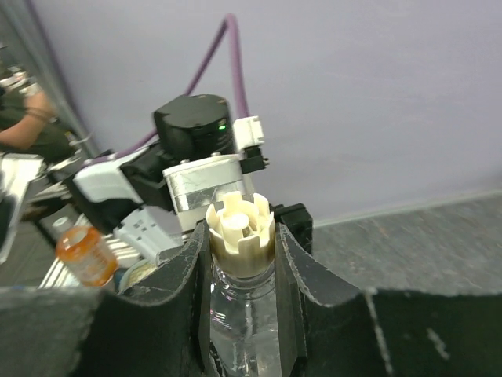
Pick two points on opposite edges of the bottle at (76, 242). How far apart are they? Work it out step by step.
Real span ≈ 19.9 cm
Edges: (56, 220), (110, 280)
Span in the image = √((110 - 56)² + (280 - 220)²) = 81 px
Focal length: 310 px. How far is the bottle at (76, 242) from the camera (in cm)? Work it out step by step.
Depth = focal length × real span / span in the image = 310 × 19.9 / 81 = 76.2 cm
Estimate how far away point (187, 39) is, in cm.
58.6
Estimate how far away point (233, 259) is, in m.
0.13
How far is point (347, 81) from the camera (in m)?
0.64
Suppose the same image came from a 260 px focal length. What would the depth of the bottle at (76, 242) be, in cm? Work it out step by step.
Depth = focal length × real span / span in the image = 260 × 19.9 / 81 = 63.9 cm
